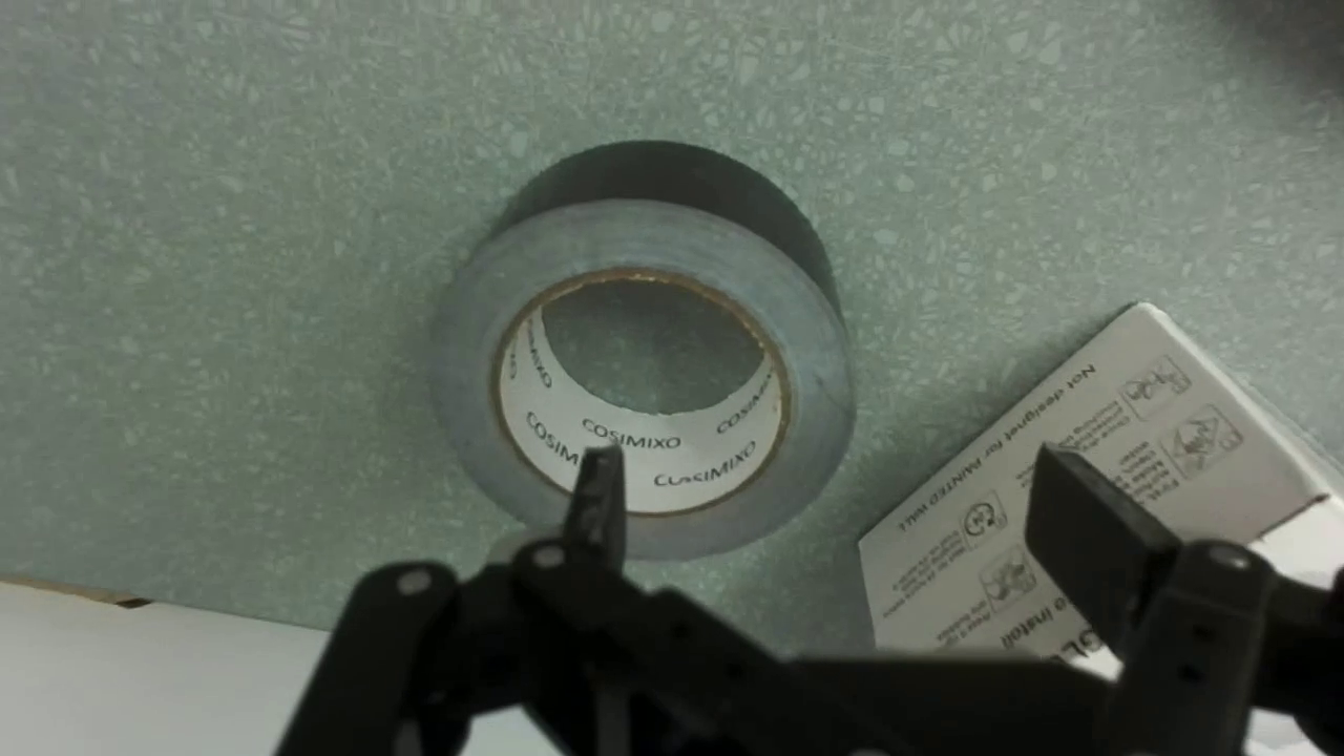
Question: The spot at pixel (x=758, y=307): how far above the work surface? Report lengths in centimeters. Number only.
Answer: 5.0

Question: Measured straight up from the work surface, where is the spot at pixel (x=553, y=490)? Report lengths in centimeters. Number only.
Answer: 5.1

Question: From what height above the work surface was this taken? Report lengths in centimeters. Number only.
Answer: 22.5

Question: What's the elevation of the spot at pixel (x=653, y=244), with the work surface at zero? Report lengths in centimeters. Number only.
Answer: 5.0

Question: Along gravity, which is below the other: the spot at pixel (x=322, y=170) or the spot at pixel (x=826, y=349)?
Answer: spot at pixel (x=322, y=170)

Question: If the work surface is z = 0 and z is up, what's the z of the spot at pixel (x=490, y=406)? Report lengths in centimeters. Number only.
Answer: 5.1

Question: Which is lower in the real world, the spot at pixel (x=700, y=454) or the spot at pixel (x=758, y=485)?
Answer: spot at pixel (x=700, y=454)

